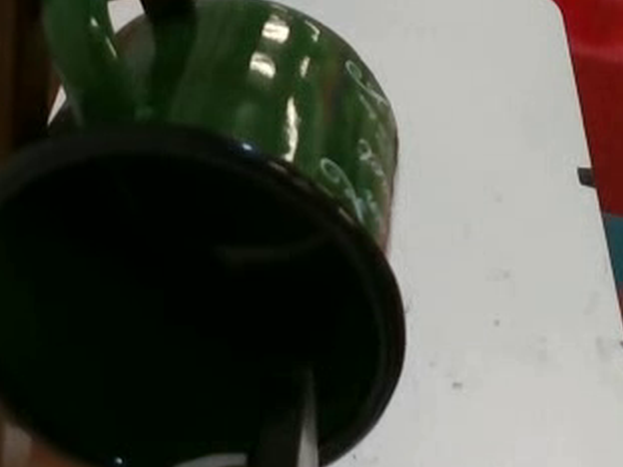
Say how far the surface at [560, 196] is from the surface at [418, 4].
Roughly 187 millimeters
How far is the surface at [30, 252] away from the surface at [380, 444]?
Roughly 273 millimeters
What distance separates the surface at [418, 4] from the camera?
Roughly 773 millimeters
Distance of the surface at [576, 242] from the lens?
Roughly 628 millimeters
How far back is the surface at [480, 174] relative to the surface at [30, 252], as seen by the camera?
Roughly 383 millimeters
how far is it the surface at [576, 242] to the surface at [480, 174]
Roughly 66 millimeters
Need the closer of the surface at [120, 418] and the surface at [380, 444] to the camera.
The surface at [120, 418]
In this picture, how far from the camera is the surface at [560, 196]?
Roughly 654 millimeters
